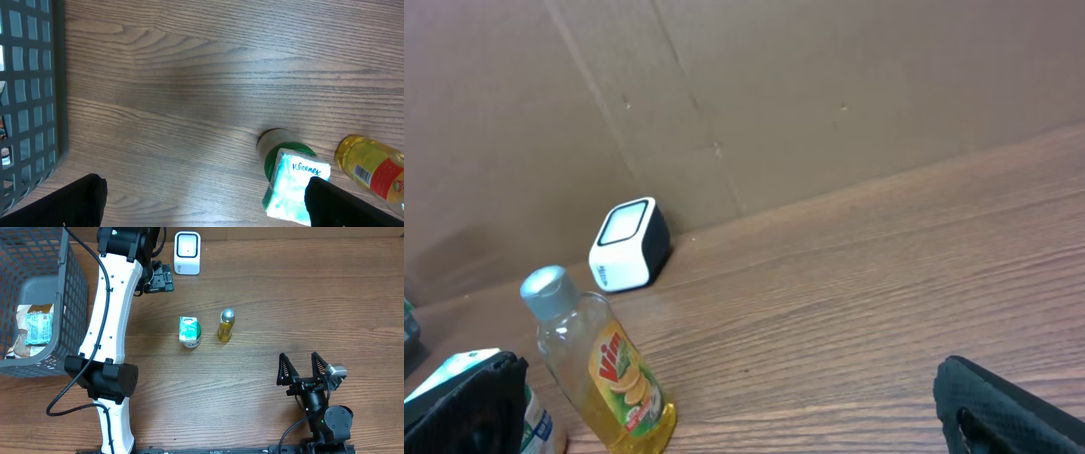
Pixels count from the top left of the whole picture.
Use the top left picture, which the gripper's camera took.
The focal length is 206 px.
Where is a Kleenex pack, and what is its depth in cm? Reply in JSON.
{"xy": [294, 185], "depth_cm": 21.7}
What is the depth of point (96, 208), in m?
0.09
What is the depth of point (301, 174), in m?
0.21
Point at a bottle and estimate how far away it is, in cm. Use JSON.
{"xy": [372, 166], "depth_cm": 24.8}
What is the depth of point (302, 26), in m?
0.28
